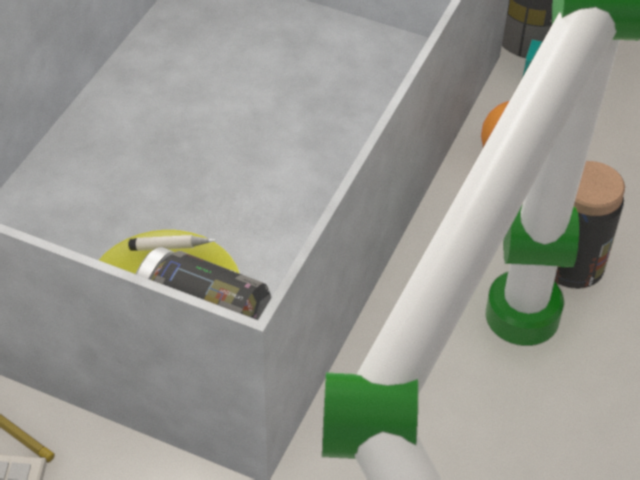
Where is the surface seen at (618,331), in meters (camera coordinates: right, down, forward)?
(0.279, 0.086, 1.230)

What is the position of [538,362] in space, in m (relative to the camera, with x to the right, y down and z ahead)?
(0.200, 0.112, 1.206)

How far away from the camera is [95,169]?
1350 millimetres

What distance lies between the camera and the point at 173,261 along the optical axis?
114.7 centimetres

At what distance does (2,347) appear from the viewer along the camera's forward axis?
114.7 cm

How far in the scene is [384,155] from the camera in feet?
3.677

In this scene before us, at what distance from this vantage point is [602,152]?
54.38 inches

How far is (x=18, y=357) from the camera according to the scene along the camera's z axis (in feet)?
3.765

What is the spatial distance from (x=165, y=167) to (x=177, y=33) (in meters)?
0.209

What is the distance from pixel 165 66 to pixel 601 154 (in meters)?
0.483

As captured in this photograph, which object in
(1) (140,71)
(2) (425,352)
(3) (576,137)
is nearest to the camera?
(2) (425,352)

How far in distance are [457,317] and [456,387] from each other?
1.181 feet

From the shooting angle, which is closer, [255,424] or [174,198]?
[255,424]

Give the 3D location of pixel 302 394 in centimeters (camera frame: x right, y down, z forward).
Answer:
(-1.5, 13.3, 113.0)

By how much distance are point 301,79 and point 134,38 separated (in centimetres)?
20.0

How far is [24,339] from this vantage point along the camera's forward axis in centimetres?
111.9

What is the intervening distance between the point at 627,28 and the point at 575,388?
402 mm

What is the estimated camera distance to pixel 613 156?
137.8 cm

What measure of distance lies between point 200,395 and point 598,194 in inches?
15.81

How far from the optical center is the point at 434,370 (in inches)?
47.18

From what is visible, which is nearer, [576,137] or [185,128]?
[576,137]

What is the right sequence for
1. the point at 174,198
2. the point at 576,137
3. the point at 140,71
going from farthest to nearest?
1. the point at 140,71
2. the point at 174,198
3. the point at 576,137

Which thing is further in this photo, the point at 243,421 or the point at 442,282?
the point at 243,421
